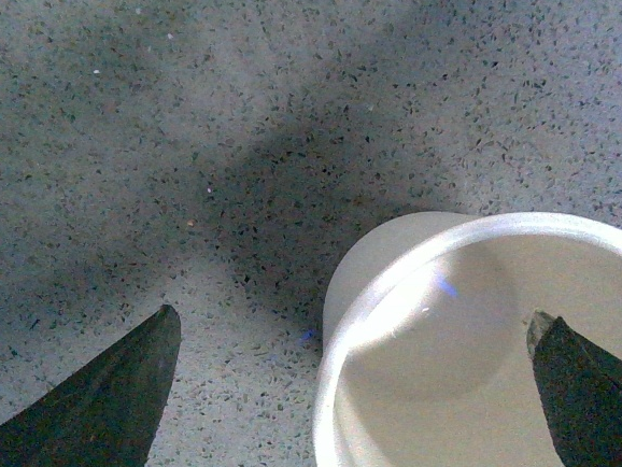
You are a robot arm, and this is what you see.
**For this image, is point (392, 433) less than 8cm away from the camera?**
no

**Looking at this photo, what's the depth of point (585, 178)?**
about 16.8cm

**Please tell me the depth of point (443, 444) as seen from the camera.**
about 14.9cm

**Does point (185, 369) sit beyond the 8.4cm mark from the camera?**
yes

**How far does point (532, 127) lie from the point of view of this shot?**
about 16.8cm

